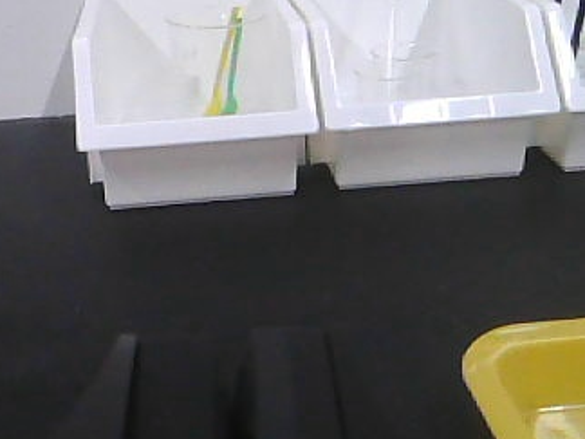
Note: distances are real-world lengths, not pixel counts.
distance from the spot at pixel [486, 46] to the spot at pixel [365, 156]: 142mm
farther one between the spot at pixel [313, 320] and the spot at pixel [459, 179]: the spot at pixel [459, 179]
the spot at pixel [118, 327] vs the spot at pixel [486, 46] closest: the spot at pixel [118, 327]
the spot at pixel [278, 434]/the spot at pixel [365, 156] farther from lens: the spot at pixel [365, 156]
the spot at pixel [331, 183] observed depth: 626mm
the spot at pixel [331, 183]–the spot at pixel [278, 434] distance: 538mm
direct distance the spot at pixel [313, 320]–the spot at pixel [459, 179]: 204mm
